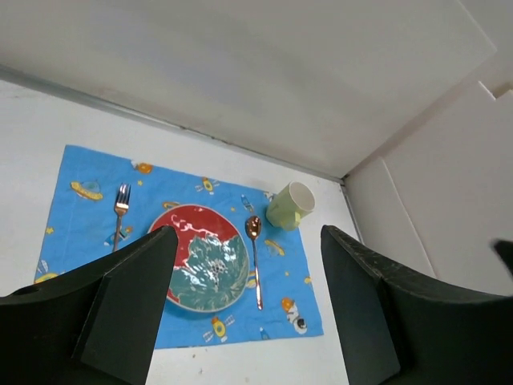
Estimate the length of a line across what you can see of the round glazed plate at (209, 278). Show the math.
True size ≈ 21.3 cm
Edge pixels: (188, 204), (217, 310)
Size in the image = √((217 - 188)² + (310 - 204)²) = 110 px
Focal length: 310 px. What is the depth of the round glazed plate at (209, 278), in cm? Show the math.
Depth = focal length × true size / size in the image = 310 × 21.3 / 110 = 60.0 cm
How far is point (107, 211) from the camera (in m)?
0.555
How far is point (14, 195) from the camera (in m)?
0.483
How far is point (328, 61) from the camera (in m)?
0.705
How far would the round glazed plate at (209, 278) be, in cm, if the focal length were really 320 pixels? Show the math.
Depth = focal length × true size / size in the image = 320 × 21.3 / 110 = 62.0 cm
